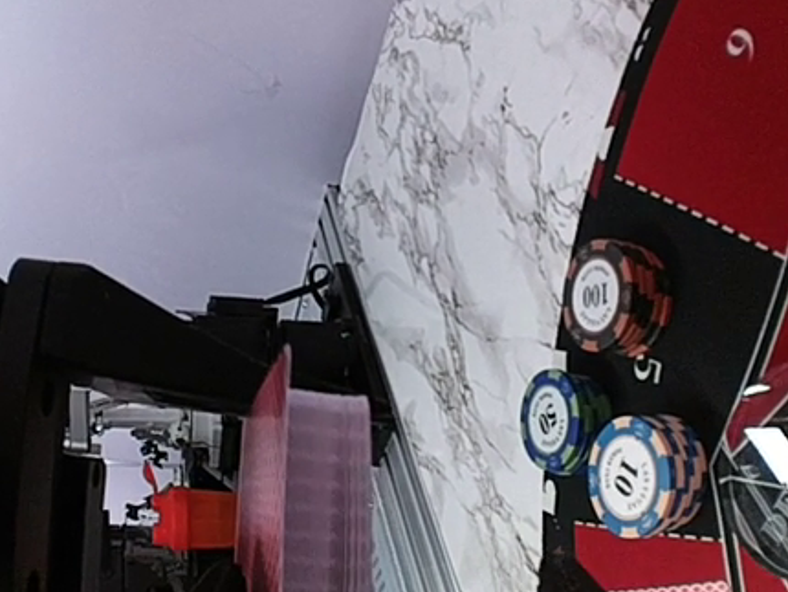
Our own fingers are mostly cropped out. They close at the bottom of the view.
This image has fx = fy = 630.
[INFO] end effector tip to the deck located at (303, 550) distance: 2.0 cm.
